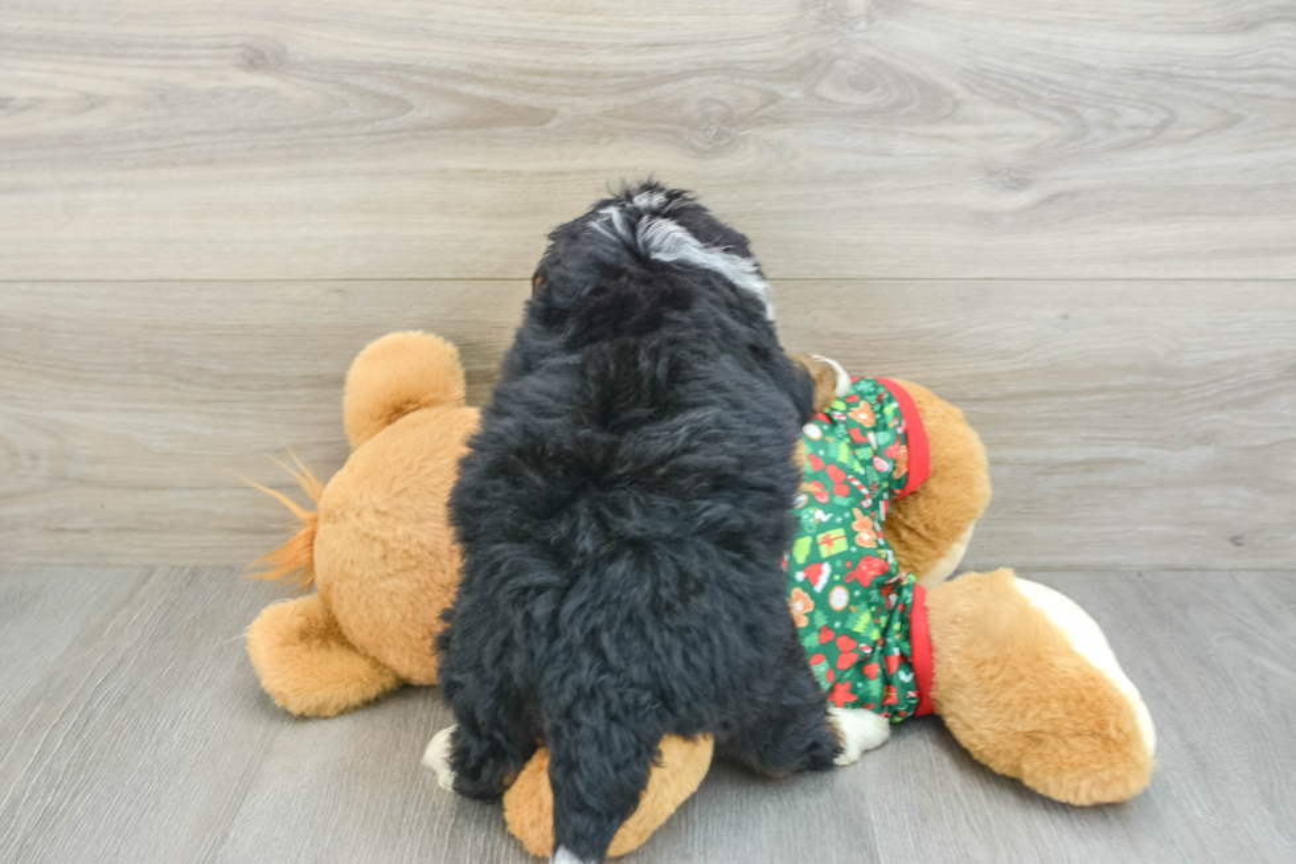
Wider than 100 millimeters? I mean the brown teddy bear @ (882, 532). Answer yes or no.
yes
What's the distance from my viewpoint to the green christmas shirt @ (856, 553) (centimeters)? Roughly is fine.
The green christmas shirt @ (856, 553) sits about 53 centimeters away.
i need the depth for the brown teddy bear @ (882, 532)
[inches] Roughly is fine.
That's 23 inches.
